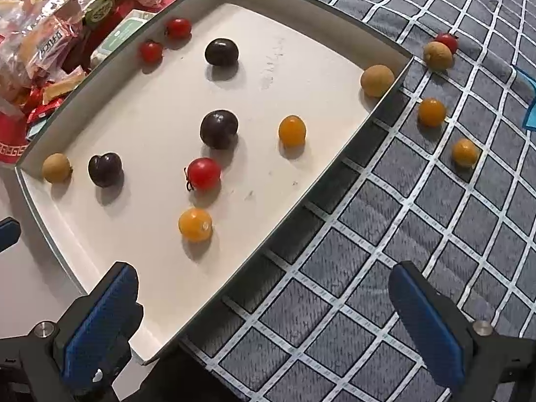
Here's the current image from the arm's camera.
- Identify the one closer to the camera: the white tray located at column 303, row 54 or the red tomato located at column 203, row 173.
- the red tomato
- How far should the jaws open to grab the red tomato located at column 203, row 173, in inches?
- about 0.9 inches
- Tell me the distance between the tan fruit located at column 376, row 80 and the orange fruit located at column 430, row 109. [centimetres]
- about 4.8 centimetres
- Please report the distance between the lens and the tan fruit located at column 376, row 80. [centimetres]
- about 20.6 centimetres
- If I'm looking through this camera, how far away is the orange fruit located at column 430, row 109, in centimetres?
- about 19.9 centimetres
